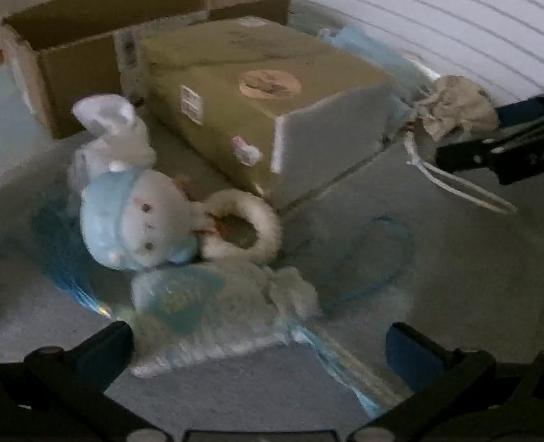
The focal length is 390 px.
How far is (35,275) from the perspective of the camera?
6.43 inches

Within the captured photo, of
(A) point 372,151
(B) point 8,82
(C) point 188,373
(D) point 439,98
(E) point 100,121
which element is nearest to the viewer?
(C) point 188,373

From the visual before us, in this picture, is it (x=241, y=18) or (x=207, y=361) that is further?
(x=241, y=18)

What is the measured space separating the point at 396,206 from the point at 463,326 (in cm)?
7.8

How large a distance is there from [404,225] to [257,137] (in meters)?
0.09

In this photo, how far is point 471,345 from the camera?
15.5cm

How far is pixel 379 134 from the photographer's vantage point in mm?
226

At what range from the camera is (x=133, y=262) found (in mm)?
149

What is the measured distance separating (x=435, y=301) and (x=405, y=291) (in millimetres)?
16

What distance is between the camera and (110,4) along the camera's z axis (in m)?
0.30

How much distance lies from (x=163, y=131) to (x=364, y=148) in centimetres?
12.8

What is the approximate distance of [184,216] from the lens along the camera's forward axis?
0.515 ft

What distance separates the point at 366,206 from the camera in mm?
209

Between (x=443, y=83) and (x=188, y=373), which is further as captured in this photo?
(x=443, y=83)

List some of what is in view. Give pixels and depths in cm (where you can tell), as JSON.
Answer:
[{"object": "white fluffy ring", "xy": [242, 225]}, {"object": "pale blue plush doll", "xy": [140, 218], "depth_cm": 14.3}, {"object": "blue-and-white sachet pouch", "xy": [213, 311], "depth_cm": 13.6}]

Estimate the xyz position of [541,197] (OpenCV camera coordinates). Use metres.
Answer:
(0.197, -0.019, 0.233)

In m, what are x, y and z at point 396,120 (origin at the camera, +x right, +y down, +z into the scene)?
(0.083, -0.067, 0.243)

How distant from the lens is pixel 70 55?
0.20 m
